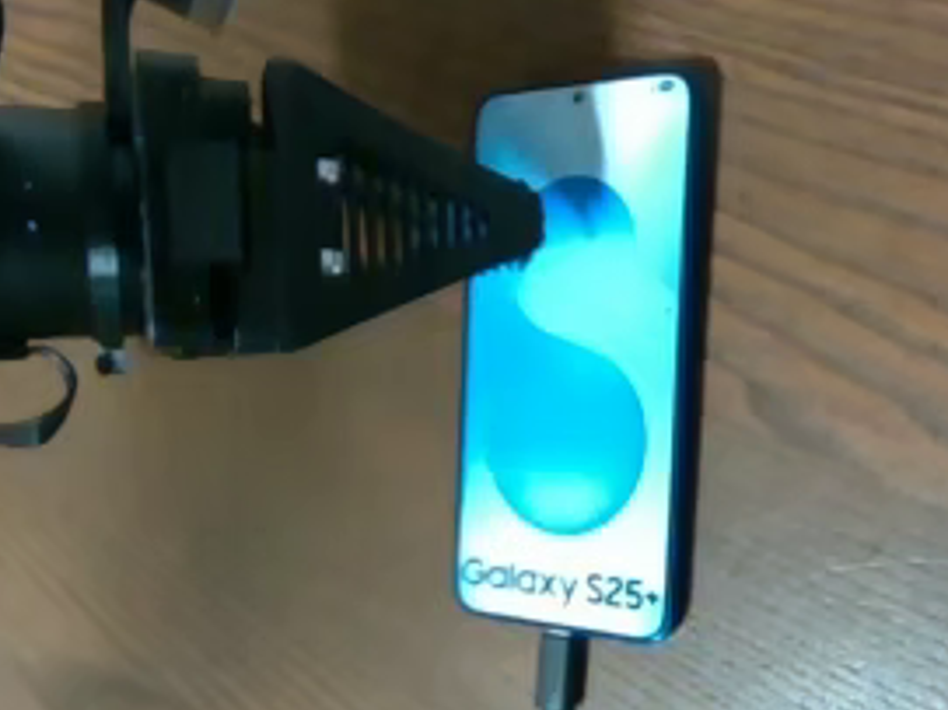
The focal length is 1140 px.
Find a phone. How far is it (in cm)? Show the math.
Position in the image: (582, 344)
Opposite edges: (569, 628), (599, 83)
Span in pixels = sqrt((599 - 569)**2 + (628 - 83)**2) = 546 px
Actual span ~ 15.5 cm
Distance from the camera = focal length * actual span / span in pixels = 1140 * 15.5 / 546 = 32.4 cm
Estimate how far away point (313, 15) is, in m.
0.395
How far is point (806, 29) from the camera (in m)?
0.295
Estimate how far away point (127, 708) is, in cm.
46.0
